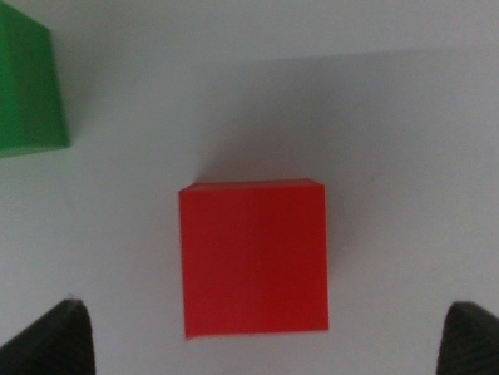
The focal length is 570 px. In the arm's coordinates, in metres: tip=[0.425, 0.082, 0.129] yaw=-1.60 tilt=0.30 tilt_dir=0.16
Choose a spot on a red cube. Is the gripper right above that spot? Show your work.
Red cube: at (253, 255)
Spot straight below the gripper: (266, 280)
Error right in the picture ≈ -0.004 m
Error up in the picture ≈ 0.009 m
Picture right, in the arm's axes = (cos(yaw), sin(yaw)) = (cos(-1.60), sin(-1.60)) = (-0.029, -1.000)
Picture up, in the arm's axes = (-sin(yaw), cos(yaw)) = (1.000, -0.029)
Move = error right × picture right + error up × picture up = -0.004 × (-0.029, -1.000) + 0.009 × (1.000, -0.029) = (0.009, 0.004) m
New position = tip + move = (0.425, 0.082) + (0.009, 0.004) = (0.434, 0.086) m
Distance to move = √(0.009² + 0.004²) = 0.010 m
Lined up (within 0.02 m)? 0.010 < 0.02, so yes
